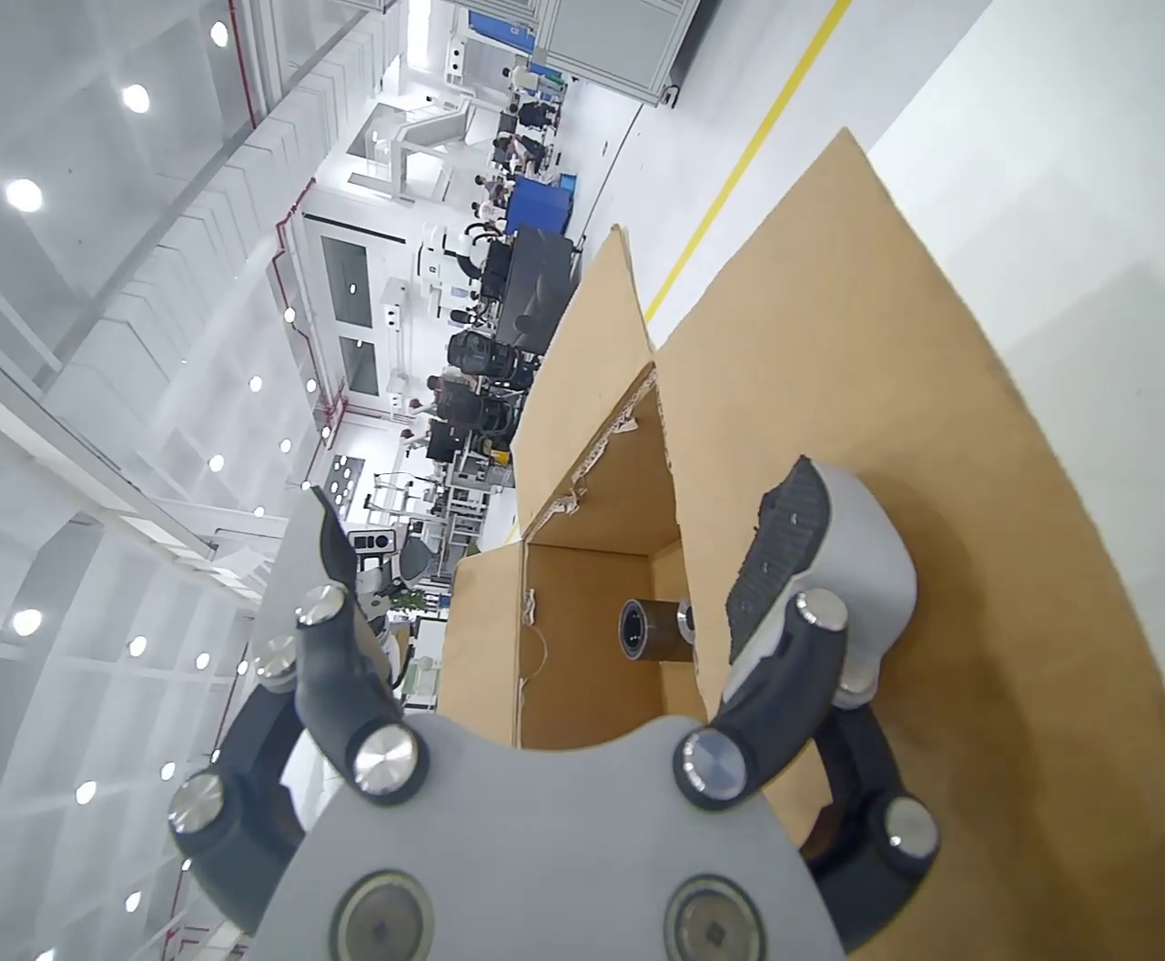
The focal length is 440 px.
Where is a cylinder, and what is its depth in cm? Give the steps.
Pixel: (649, 625)
Edge pixels: (655, 661), (657, 601)
Apparent span = sqrt((657 - 655)^2 + (661 - 601)^2) = 60 px
Real span ≈ 5.0 cm
Distance from the camera = focal length * real span / apparent span = 440 * 5.0 / 60 = 36.7 cm
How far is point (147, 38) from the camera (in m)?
3.132
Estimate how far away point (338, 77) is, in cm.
530.5
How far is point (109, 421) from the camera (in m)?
3.992
